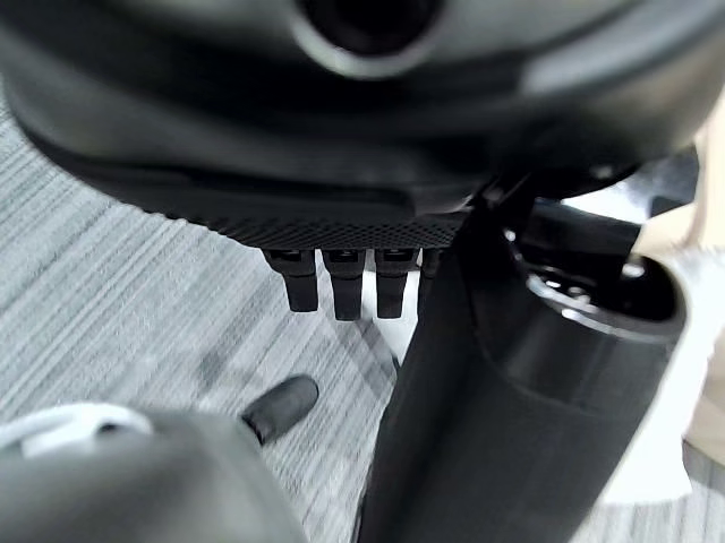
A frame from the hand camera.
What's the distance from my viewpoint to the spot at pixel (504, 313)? 2.3in.
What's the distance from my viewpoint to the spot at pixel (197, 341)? 22.3in.
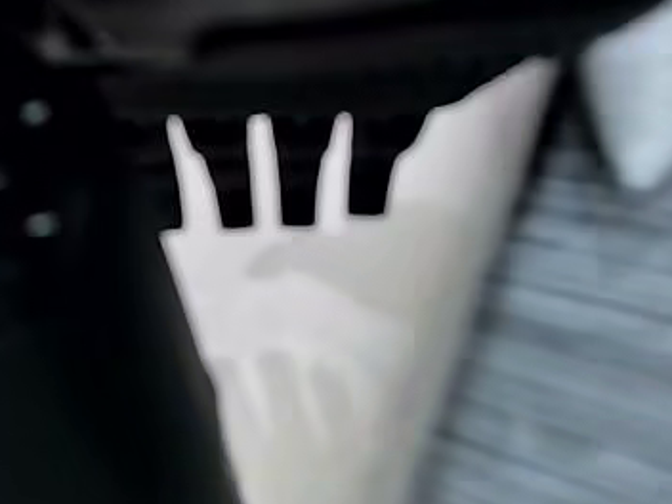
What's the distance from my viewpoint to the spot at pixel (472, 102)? 13.3in.
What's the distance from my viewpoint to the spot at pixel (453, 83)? 2.9in.
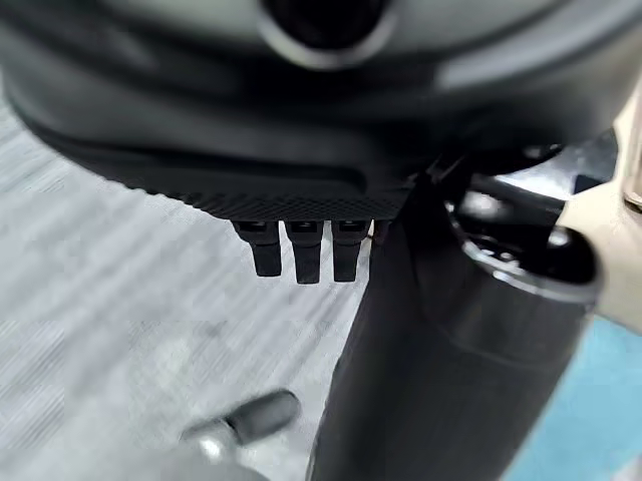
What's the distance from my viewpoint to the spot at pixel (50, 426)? 19.8in.
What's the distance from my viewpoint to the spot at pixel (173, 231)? 26.0in.
